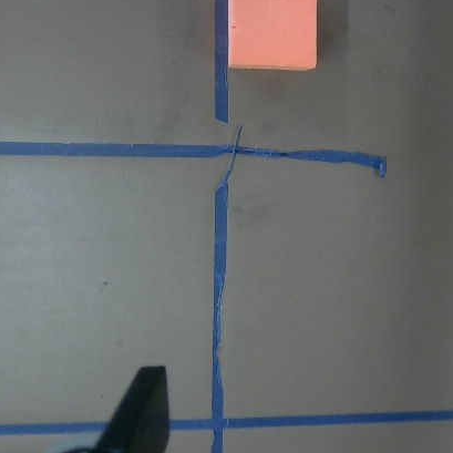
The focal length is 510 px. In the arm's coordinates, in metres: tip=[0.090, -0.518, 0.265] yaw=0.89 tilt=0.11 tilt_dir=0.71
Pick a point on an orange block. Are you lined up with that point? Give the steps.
Orange block: pixel (271, 0)
Going straight down, the gripper lands at: (265, 221)
Offset right in the image ≈ 0.005 m
Offset up in the image ≈ 0.159 m
Image right, in the arm's axes = (cos(yaw), sin(yaw)) = (cos(0.89), sin(0.89)) = (0.629, 0.777)
Image up, in the arm's axes = (-sin(yaw), cos(yaw)) = (-0.777, 0.629)
Move = offset right · image right + offset up · image up = 0.005 · (0.629, 0.777) + 0.159 · (-0.777, 0.629) = (-0.120, 0.104) m
Goal = tip + move = (0.090, -0.518) + (-0.120, 0.104) = (-0.030, -0.414) m
Distance to move = √((-0.120)² + 0.104²) = 0.159 m
Lined up (within 0.02 m)? 0.159 ≥ 0.02, so no
